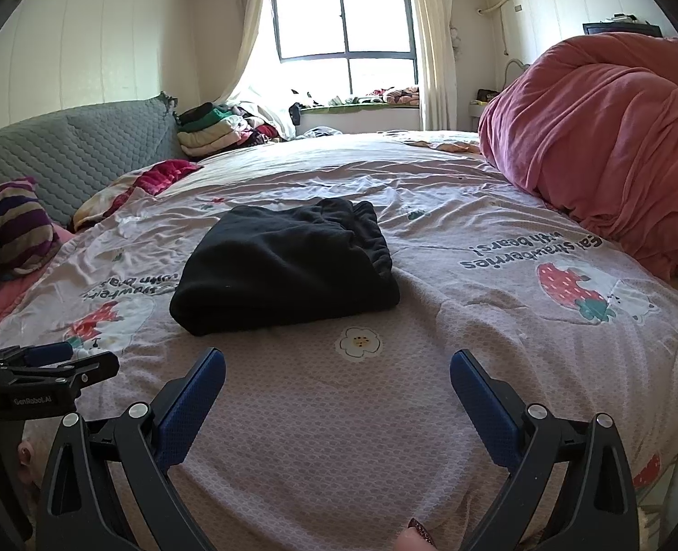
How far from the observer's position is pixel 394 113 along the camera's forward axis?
2.566m

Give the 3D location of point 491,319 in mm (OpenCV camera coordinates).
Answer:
(112, 33, 183)

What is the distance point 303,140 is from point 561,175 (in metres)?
1.524

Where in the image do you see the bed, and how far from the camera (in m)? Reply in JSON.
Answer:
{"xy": [431, 431], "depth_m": 0.138}

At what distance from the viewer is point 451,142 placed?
3.038 ft

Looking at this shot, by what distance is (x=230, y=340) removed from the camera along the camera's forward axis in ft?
0.718

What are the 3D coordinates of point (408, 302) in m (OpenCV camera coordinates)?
(0.058, 0.022, 0.229)

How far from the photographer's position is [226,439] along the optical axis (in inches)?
5.58

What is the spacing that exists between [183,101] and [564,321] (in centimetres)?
301.3

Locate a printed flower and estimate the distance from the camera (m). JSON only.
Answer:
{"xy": [359, 343], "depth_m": 0.203}

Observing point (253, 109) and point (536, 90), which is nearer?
point (536, 90)

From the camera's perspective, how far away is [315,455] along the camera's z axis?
0.134 m

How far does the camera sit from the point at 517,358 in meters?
0.144

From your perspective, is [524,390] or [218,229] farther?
[218,229]

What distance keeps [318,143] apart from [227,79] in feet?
6.240

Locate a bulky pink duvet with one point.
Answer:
(613, 149)

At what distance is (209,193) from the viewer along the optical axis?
698 millimetres

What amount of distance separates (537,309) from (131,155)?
5.781 ft

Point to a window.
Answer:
[344, 26]

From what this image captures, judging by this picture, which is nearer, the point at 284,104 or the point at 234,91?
the point at 234,91

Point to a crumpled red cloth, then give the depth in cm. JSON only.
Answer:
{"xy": [167, 171], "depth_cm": 102.3}

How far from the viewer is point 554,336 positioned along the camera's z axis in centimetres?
16.7

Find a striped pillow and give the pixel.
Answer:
(17, 226)
